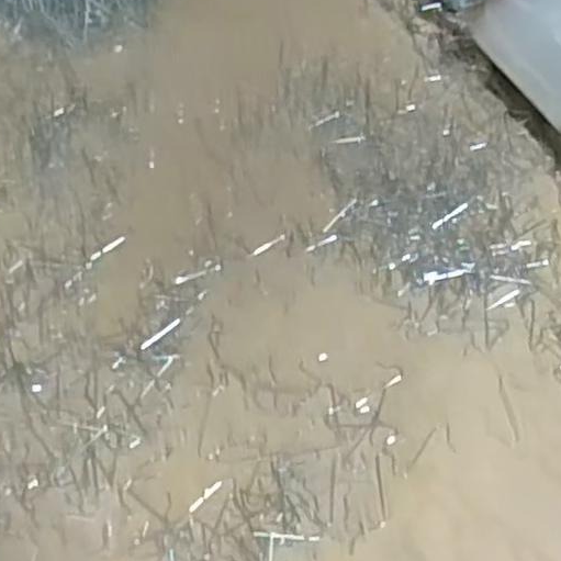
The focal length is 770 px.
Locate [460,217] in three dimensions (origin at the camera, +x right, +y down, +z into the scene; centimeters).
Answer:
(10.7, -3.7, 44.6)

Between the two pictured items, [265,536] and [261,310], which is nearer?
[265,536]

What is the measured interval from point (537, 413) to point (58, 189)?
0.303 meters

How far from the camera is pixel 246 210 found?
45.9 cm

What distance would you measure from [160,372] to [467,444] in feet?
0.518

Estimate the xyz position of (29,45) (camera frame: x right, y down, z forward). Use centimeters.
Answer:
(-17.0, -16.0, 54.5)

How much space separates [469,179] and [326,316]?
13.1 cm

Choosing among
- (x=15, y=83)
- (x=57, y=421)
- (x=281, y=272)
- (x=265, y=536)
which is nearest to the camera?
(x=265, y=536)

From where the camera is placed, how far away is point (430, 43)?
0.534 m

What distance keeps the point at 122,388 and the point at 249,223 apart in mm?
121

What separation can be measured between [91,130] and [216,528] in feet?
0.880

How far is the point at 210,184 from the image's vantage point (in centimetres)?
46.9

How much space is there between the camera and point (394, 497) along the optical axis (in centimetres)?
35.6

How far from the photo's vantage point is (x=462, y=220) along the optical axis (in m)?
0.446

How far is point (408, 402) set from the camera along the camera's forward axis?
0.383 m

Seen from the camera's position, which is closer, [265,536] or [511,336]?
[265,536]

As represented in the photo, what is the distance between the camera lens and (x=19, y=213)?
463 mm

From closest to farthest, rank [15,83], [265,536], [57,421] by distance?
1. [265,536]
2. [57,421]
3. [15,83]

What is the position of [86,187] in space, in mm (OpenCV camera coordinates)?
(-115, -56, 473)

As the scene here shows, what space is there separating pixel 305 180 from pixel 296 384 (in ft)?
0.448

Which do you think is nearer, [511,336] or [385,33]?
[511,336]

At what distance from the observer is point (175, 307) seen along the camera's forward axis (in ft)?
1.377

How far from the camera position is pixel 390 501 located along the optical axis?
355mm
